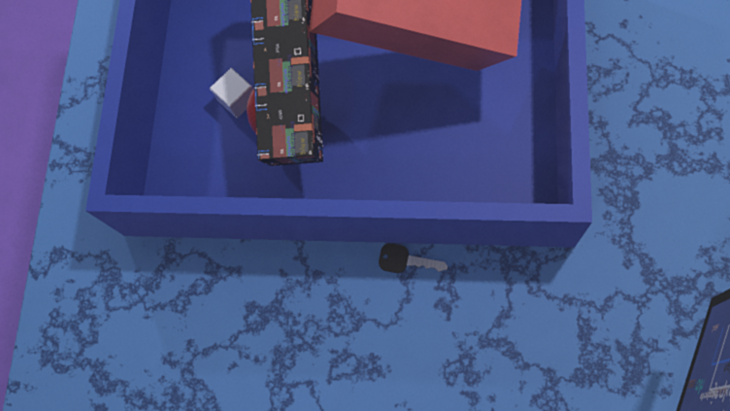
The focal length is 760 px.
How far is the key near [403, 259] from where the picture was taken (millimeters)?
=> The distance between the camera and the key near [403, 259] comes out to 624 millimetres.
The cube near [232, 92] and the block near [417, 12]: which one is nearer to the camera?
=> Looking at the cube near [232, 92] and the block near [417, 12], the camera sits closer to the block.
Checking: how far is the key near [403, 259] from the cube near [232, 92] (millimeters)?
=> The distance of the key near [403, 259] from the cube near [232, 92] is about 205 millimetres.
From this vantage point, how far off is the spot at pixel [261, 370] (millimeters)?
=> The picture puts the spot at pixel [261, 370] at a depth of 611 millimetres.
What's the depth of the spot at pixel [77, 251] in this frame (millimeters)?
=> The distance from the camera to the spot at pixel [77, 251] is 656 millimetres.
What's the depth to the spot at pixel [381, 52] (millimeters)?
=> The spot at pixel [381, 52] sits 682 millimetres from the camera.
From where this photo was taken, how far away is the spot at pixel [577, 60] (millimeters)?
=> As far as I can tell, the spot at pixel [577, 60] is 583 millimetres from the camera.
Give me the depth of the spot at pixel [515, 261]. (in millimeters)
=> Measured from the camera, the spot at pixel [515, 261] is 618 millimetres away.
